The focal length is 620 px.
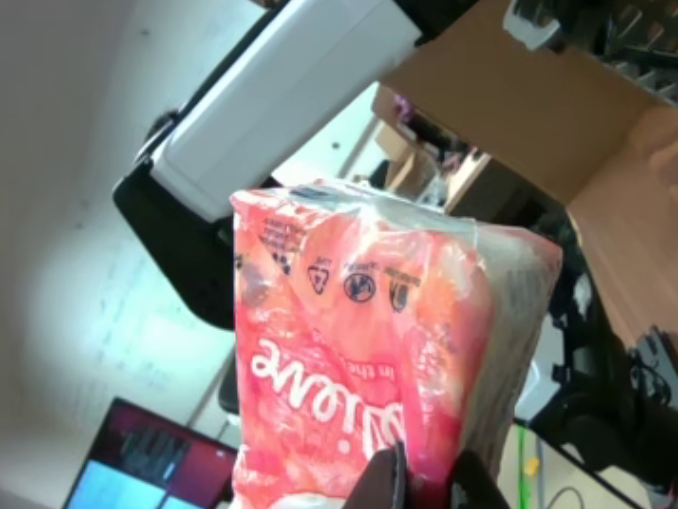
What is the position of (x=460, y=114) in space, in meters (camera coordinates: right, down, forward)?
(0.181, -0.207, 0.895)

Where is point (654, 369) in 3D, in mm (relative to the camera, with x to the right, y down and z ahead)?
(293, 107, 537)

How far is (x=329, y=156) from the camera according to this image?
9.146 feet

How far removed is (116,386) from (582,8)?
349.2 cm

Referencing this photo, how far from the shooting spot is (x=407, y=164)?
2.324 m

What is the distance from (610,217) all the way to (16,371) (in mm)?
3386

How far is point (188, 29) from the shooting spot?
8.433 feet

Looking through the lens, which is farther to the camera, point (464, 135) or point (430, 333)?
point (464, 135)

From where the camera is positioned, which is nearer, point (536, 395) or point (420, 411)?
point (420, 411)

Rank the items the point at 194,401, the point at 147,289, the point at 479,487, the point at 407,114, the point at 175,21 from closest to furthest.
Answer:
the point at 479,487
the point at 407,114
the point at 175,21
the point at 147,289
the point at 194,401

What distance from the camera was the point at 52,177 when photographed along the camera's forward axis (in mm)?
2924

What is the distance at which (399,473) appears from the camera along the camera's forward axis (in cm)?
8.2

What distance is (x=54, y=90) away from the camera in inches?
108.05

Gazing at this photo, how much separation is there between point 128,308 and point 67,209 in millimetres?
552

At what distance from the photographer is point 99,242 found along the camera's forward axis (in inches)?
119.88

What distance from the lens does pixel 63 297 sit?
3218 mm

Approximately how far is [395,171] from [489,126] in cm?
152.9
